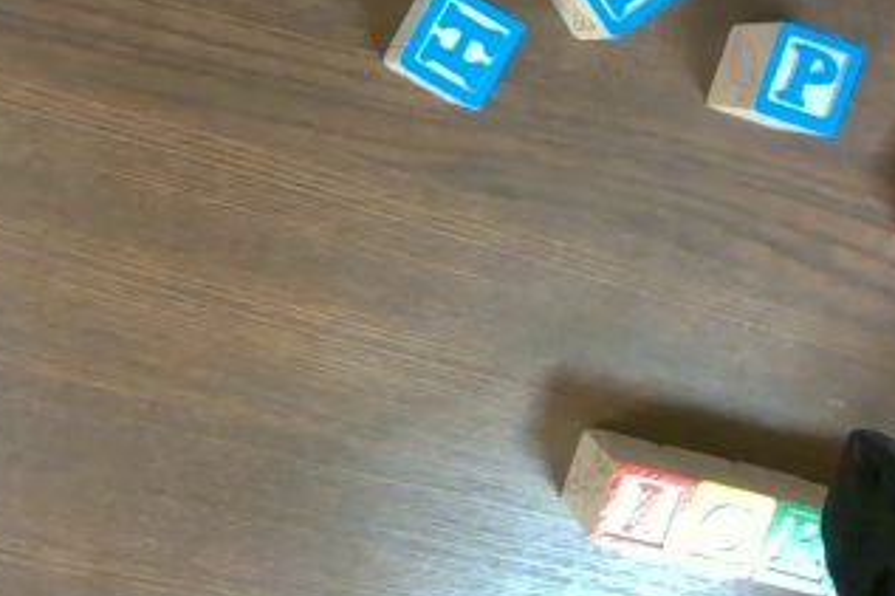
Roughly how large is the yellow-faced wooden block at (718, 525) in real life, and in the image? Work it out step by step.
Real span ≈ 3.1 cm
Edges: (682, 513), (763, 540)
Apparent span = √((763 - 682)² + (540 - 513)²) = 85 px
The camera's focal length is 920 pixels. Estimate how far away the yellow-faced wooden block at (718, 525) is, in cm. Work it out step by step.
Depth = focal length · real span / apparent span = 920 · 3.1 / 85 = 33.6 cm
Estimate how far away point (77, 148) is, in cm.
30.4
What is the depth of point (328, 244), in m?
0.316
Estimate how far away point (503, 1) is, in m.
0.310
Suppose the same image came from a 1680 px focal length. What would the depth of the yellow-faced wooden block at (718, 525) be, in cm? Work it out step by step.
Depth = focal length · real span / apparent span = 1680 · 3.1 / 85 = 61.3 cm
